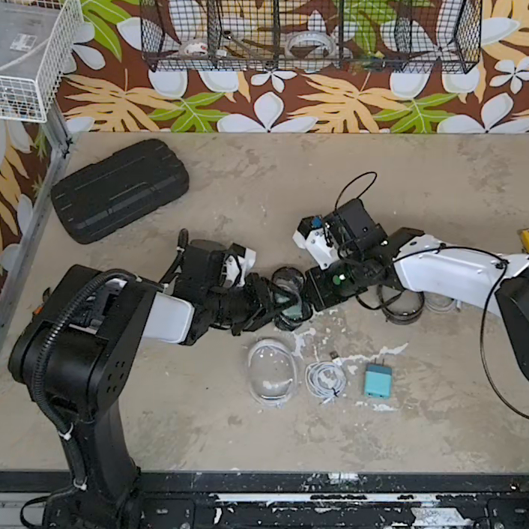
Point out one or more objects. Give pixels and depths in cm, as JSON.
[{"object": "black ribbed hard case", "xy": [148, 173], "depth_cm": 109.8}, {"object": "small white coiled cable", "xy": [327, 380], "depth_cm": 89.1}, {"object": "teal charger plug", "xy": [378, 380], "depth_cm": 87.3}, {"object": "black wire basket", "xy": [281, 11], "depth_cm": 99.8}]
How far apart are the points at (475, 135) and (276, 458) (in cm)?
81.4
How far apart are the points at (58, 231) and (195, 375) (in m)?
0.402
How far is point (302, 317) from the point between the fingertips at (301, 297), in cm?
3.4
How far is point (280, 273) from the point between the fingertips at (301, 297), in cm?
5.5
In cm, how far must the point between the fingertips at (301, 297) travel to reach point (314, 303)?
9.8
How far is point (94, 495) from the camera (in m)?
0.621
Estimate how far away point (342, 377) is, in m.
0.886
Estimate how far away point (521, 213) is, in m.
1.114
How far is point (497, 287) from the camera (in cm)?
55.0
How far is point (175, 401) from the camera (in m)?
0.867
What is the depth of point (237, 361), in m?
0.909
